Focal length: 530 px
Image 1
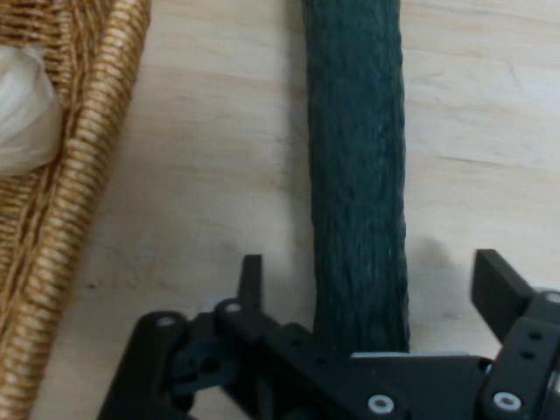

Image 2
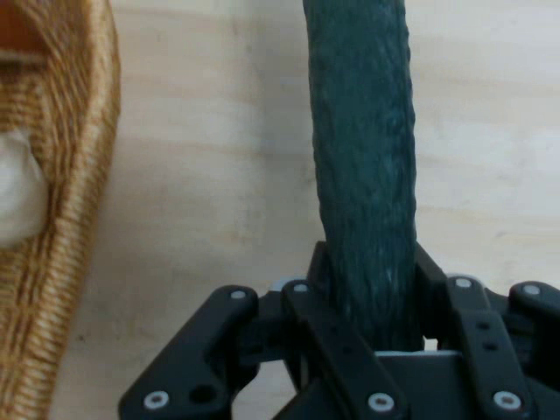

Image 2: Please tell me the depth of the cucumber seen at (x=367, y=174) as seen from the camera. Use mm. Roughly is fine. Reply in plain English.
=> It's about 164 mm away.
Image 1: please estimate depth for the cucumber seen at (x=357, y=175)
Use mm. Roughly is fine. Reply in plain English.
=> The cucumber seen at (x=357, y=175) sits about 202 mm away.
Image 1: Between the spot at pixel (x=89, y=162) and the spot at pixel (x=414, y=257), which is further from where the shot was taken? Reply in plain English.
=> The spot at pixel (x=414, y=257), it's more distant.
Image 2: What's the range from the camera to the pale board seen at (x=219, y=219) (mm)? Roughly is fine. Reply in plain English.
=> About 263 mm from the camera.
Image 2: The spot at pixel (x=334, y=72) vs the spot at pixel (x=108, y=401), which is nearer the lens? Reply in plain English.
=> the spot at pixel (x=334, y=72)
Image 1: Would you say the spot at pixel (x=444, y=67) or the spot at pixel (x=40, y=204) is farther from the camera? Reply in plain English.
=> It's the spot at pixel (x=444, y=67).
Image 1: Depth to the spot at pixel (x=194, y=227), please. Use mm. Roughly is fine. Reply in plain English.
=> Looks like 222 mm.
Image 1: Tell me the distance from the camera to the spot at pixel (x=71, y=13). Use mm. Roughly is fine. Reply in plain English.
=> Roughly 229 mm from the viewpoint.
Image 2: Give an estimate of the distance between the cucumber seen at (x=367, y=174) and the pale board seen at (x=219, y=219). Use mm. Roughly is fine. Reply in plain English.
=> My estimate is 115 mm.
